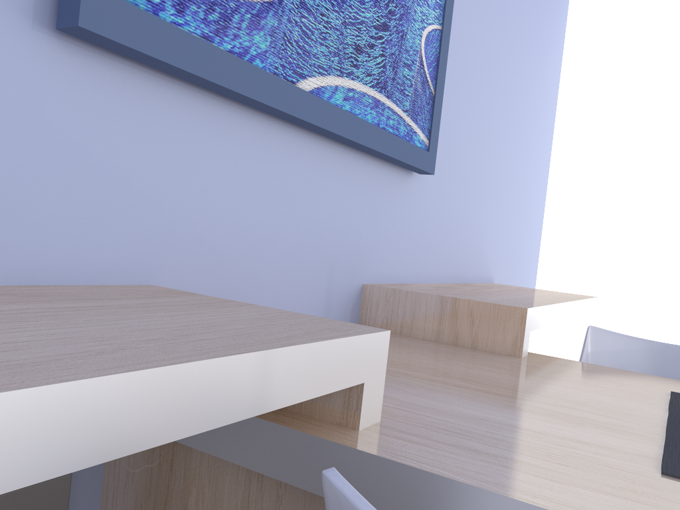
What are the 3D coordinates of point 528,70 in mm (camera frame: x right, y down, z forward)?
(929, -909, 2906)

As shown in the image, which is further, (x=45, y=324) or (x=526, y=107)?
(x=526, y=107)

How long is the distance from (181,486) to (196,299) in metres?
0.28

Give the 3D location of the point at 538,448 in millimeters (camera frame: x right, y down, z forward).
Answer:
(249, 244, 741)

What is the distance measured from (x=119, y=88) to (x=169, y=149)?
13cm

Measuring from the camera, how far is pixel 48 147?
83 centimetres

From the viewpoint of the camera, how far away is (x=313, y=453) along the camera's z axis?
696 millimetres

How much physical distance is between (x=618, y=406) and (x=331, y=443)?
61 cm

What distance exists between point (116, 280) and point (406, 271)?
44.4 inches

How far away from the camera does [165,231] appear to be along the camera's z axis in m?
1.03

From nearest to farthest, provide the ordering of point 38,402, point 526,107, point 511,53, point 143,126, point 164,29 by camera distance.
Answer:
point 38,402
point 164,29
point 143,126
point 511,53
point 526,107

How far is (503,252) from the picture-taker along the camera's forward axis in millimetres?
2863

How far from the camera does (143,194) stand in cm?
98

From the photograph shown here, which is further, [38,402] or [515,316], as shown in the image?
[515,316]

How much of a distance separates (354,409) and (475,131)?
1.82 metres

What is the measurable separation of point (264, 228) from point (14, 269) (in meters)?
0.54

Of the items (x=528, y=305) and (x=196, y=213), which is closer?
(x=196, y=213)

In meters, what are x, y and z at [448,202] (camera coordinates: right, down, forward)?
(0.40, -0.19, 2.17)

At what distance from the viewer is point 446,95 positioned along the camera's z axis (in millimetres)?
2050

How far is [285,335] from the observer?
2.12 ft

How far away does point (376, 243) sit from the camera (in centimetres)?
172

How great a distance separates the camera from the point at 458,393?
992 mm

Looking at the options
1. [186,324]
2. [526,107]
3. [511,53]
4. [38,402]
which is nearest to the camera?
[38,402]
